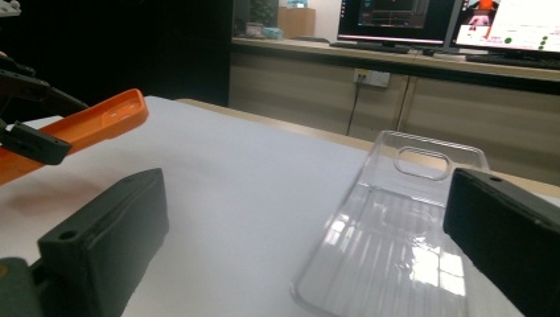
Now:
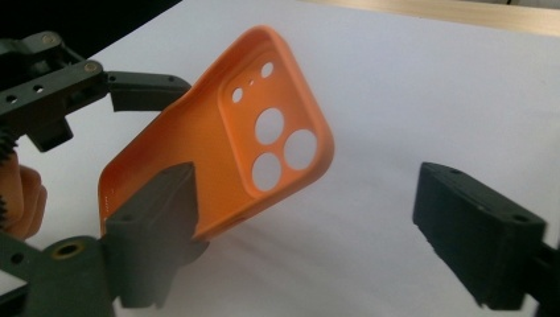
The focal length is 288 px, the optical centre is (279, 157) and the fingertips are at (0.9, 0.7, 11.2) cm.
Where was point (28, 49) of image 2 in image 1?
[17, 66]
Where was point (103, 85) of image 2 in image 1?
[44, 93]
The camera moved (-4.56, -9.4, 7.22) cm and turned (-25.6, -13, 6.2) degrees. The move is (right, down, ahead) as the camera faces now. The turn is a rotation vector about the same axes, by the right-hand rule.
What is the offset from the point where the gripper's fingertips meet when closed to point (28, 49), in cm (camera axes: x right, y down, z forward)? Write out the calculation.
Same point in image 1: (17, 66)
Lens distortion: small
Corrected for the turn = (17, 66) rotated by (25.6, 13, -6.2) degrees = (59, -44)
Shift in y = -44 − 49 = -93 px
Pixels from centre = -44 − 157 = -201 px
Depth = (focal length × move down − pixels from centre × move ahead) ÷ shift = (288 × (-9.4) − (-201) × 7.22) ÷ (-93) = (-2707.2 − (-1451.22)) ÷ (-93) = -1255.98 ÷ (-93) = 13.5 cm
Right of the camera = (x − centre x) × depth ÷ focal length = (28 − 279) × 13.5 ÷ 288 = -11.8 cm
Down from the camera = (y − centre y) × depth ÷ focal length = (49 − 157) × 13.5 ÷ 288 = -5.1 cm
From the fingertips = (right, down, depth) − fingertips = (-11.8, -5.1, 13.5) − (0.9, 0.7, 11.2) = (-12.7, -5.8, 2.3) cm
Between the fingers? no
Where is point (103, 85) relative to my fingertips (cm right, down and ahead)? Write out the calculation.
Same point in image 1: (44, 93)
Lens distortion: small
Corrected for the turn = (44, 93) rotated by (25.6, 13, -6.2) degrees = (94, -18)
Shift in y = -18 − 85 = -103 px
Pixels from centre = -18 − 157 = -175 px
Depth = (focal length × move down − pixels from centre × move ahead) ÷ shift = (288 × (-9.4) − (-175) × 7.22) ÷ (-103) = (-2707.2 − (-1263.5)) ÷ (-103) = -1443.7 ÷ (-103) = 14.0 cm
Right of the camera = (x − centre x) × depth ÷ focal length = (103 − 279) × 14.0 ÷ 288 = -8.6 cm
Down from the camera = (y − centre y) × depth ÷ focal length = (85 − 157) × 14.0 ÷ 288 = -3.5 cm
From the fingertips = (right, down, depth) − fingertips = (-8.6, -3.5, 14.0) − (0.9, 0.7, 11.2) = (-9.5, -4.2, 2.8) cm
Between the fingers? no
